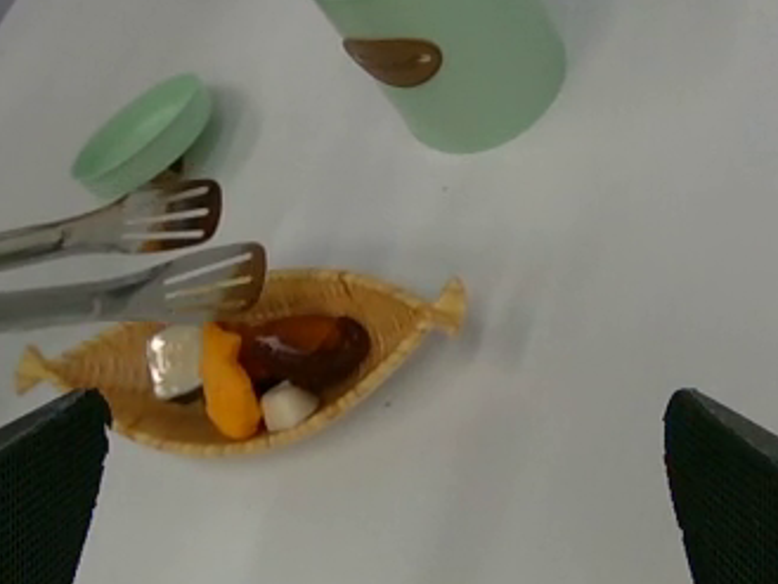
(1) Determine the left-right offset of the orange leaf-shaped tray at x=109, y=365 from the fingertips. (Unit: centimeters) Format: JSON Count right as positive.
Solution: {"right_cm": -16.9}
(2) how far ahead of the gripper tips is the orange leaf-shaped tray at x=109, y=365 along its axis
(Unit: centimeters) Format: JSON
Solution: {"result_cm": 23.1}
